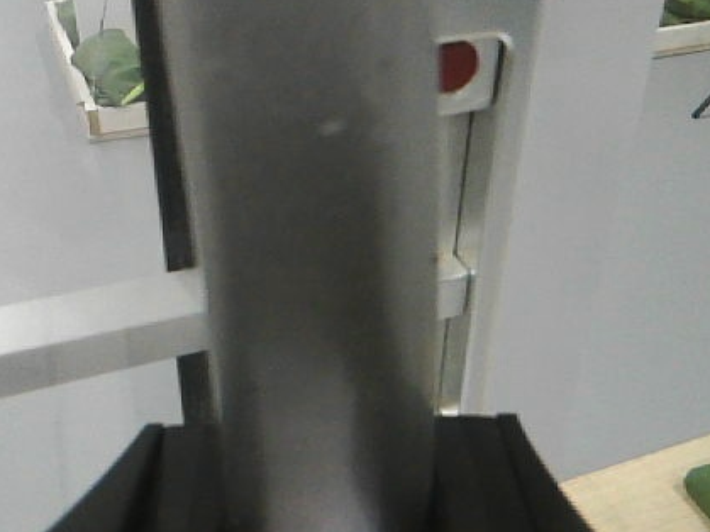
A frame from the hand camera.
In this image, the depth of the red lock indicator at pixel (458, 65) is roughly 9.6 inches.
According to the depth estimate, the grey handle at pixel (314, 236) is 3.1 inches from the camera.
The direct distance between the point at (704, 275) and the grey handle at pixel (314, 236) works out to 73.7 inches.
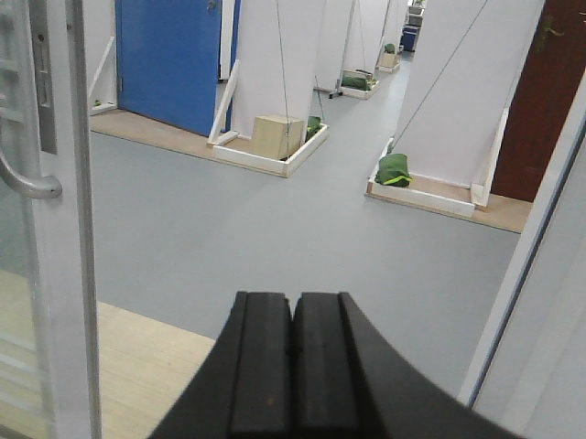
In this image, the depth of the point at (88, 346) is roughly 28.7 inches.
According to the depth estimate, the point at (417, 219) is 101.4 inches from the camera.
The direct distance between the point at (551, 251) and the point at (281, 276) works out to 58.0 inches.
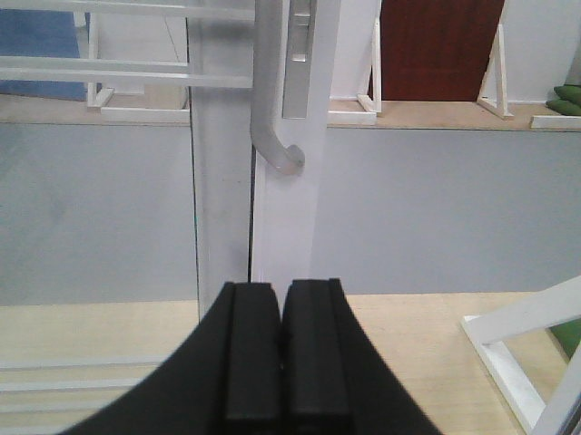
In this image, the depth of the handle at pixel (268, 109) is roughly 17.2 inches.
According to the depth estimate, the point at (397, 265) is 64.1 inches from the camera.
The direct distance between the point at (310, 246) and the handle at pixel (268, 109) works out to 8.2 inches.
